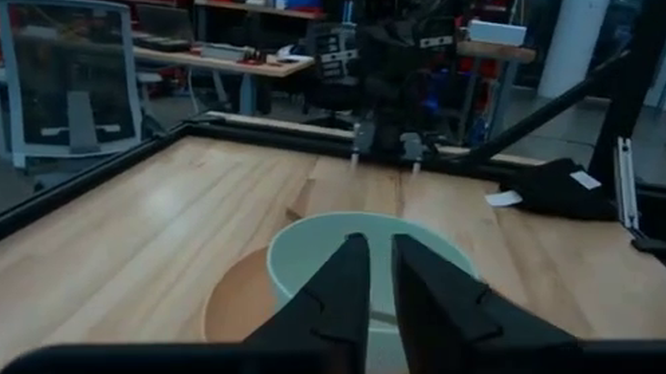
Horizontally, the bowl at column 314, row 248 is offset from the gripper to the left.
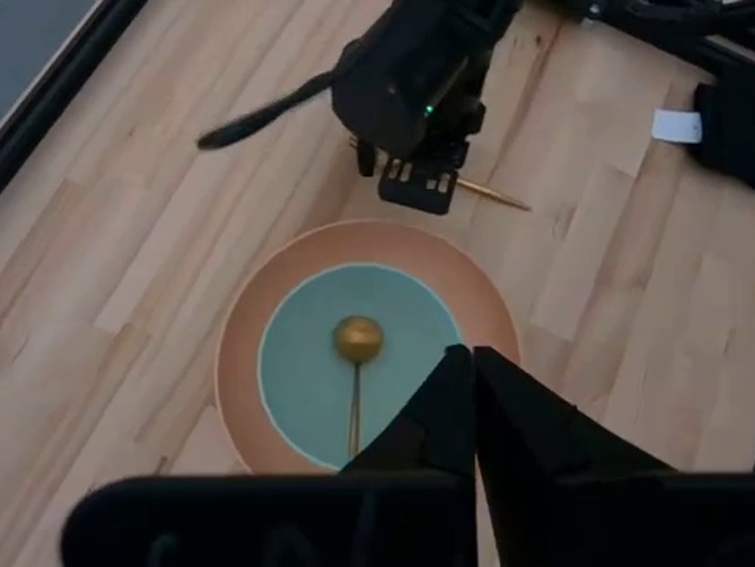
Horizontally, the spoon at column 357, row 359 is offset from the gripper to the left.
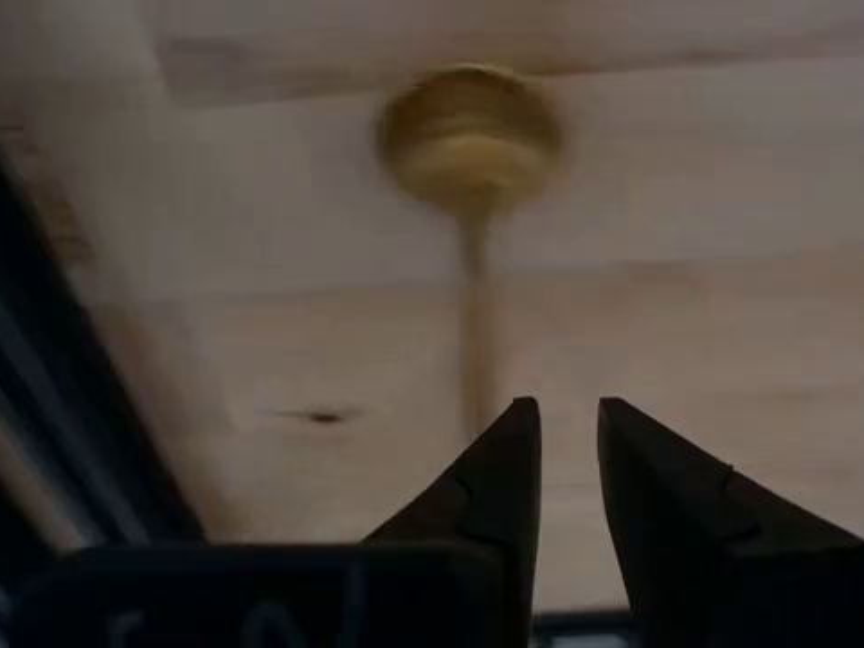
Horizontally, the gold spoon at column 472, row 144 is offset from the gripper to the left.
